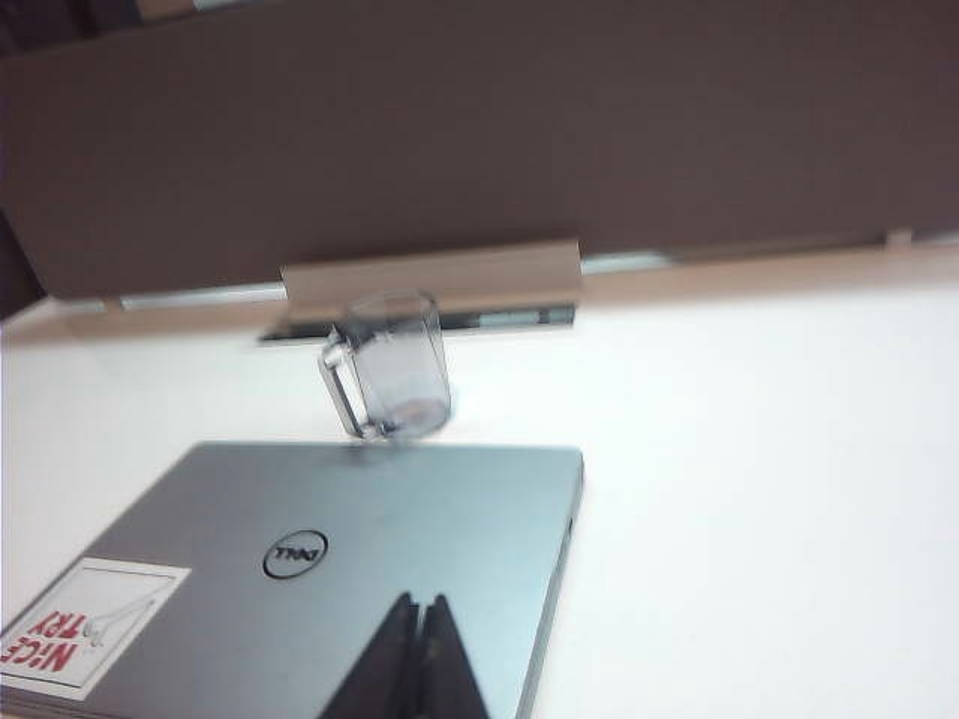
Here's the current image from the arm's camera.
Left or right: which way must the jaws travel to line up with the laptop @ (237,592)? For the laptop @ (237,592), it's left.
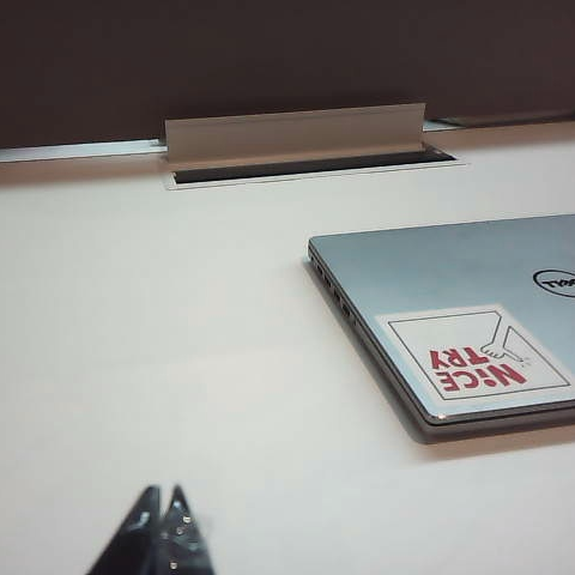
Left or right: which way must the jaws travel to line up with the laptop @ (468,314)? For the laptop @ (468,314), it's right.
